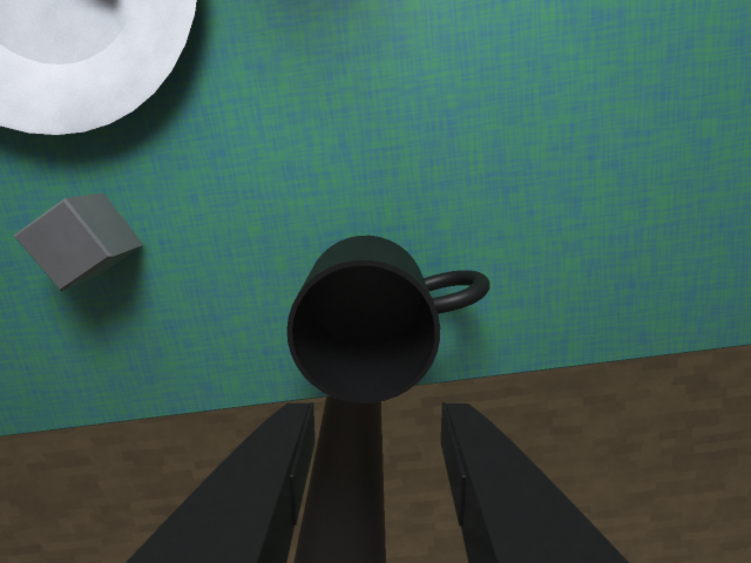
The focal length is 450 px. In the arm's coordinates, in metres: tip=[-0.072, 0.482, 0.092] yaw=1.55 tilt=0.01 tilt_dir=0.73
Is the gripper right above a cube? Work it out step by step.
Cube: at (79, 239)
Spot straight below the gripper: (375, 274)
Offset right in the image ≈ -0.179 m
Offset up in the image ≈ 0.031 m
Image right, in the arm's axes = (cos(yaw), sin(yaw)) = (cos(1.55), sin(1.55)) = (0.021, 1.000)
Image up, in the arm's axes = (-sin(yaw), cos(yaw)) = (-1.000, 0.021)
Move = offset right · image right + offset up · image up = -0.179 · (0.021, 1.000) + 0.031 · (-1.000, 0.021) = (-0.035, -0.178) m
New position = tip + move = (-0.072, 0.482) + (-0.035, -0.178) = (-0.107, 0.304) m
Distance to move = √((-0.035)² + (-0.178)²) = 0.181 m
Lined up (within 0.02 m)? 0.181 ≥ 0.02, so no
